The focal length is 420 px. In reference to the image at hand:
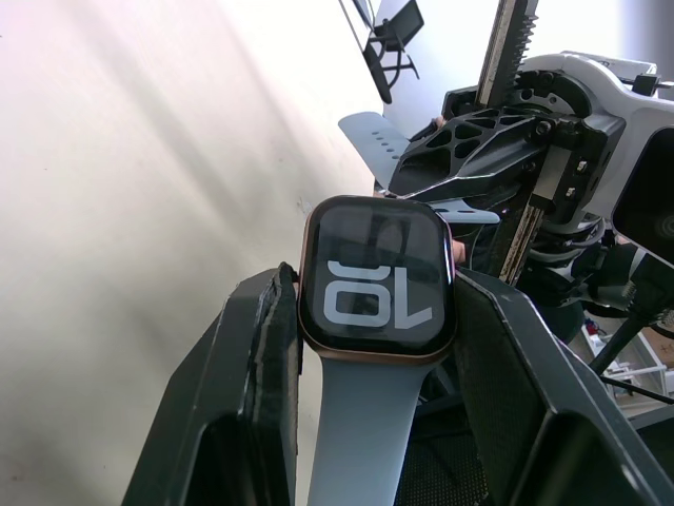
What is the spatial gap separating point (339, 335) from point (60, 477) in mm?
68

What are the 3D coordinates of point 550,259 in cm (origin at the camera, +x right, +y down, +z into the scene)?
(15.3, 0.6, 29.1)

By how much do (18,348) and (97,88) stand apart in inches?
3.32

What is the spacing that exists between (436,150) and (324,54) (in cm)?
29.7

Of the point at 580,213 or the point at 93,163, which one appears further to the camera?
the point at 580,213

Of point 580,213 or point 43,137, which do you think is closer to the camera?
point 43,137

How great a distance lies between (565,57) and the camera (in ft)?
0.490

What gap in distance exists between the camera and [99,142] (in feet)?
0.410

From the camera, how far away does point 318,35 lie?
0.379m

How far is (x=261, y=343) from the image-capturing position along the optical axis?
0.068 meters

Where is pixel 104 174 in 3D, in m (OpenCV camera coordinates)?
(-0.069, -0.023, 0.123)

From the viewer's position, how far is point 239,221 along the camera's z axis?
17.8 cm

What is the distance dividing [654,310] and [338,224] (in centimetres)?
26.4

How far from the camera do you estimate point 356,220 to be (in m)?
0.098

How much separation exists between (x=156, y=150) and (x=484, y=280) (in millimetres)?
119

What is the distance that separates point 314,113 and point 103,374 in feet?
0.801

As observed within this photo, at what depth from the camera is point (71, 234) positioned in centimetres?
10.8

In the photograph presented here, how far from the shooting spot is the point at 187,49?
7.18 inches

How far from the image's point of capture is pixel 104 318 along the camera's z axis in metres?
0.109

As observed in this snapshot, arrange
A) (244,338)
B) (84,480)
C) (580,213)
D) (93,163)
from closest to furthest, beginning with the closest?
(244,338)
(84,480)
(93,163)
(580,213)

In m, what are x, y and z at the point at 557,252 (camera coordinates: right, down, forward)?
(0.155, 0.000, 0.285)

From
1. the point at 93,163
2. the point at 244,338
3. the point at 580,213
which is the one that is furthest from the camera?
the point at 580,213

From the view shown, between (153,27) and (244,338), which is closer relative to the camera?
(244,338)
